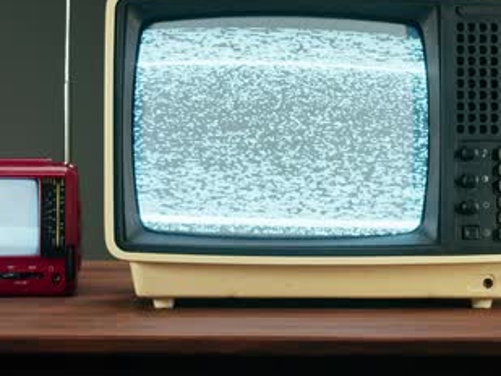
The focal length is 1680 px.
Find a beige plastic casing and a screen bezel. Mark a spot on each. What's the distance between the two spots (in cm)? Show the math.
Beige plastic casing: pixel (321, 268), depth ≈ 142.9 cm
Screen bezel: pixel (266, 7), depth ≈ 143.2 cm
Gap across the image ≈ 22.7 cm
Depth gap = 143.2 - 142.9 = 0.3 cm
Straight-line distance = sqrt(gap across the image^2 + depth gap^2) = sqrt(22.7^2 + 0.3^2) = 22.7 cm
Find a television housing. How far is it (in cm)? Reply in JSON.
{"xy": [325, 141], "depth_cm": 143.5}
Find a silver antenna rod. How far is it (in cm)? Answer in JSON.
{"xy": [67, 72], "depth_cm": 163.1}
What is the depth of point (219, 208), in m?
1.435
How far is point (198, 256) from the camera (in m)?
1.418
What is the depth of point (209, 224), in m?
1.437
